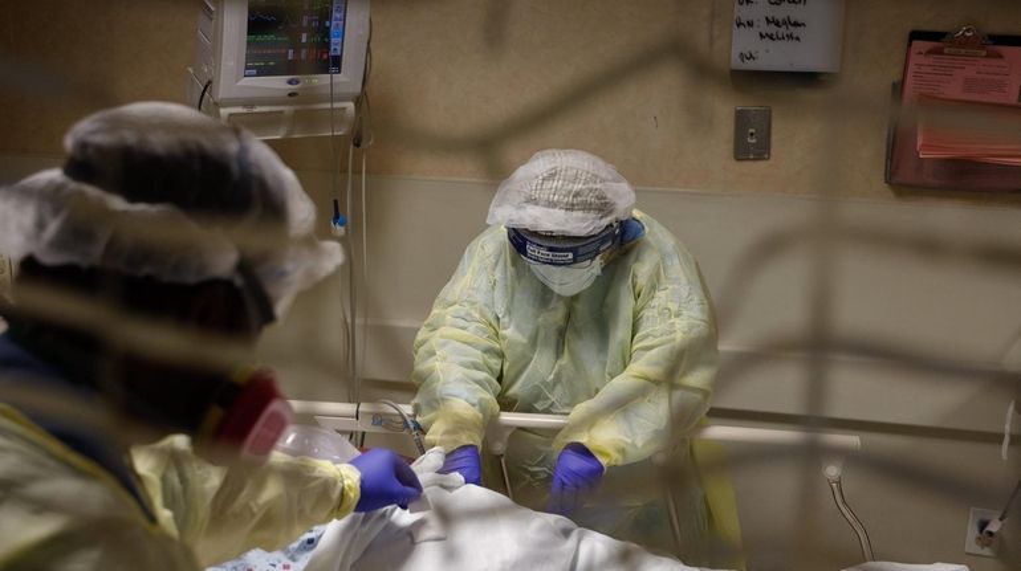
the second healthcare worker located at (576, 353) width across - 0.61m.
the second healthcare worker located at (576, 353) vs the blue nitrile glove located at (573, 478) closest - The blue nitrile glove.
the blue nitrile glove located at (573, 478) → the face shield headband located at (562, 245) length - 0.69m.
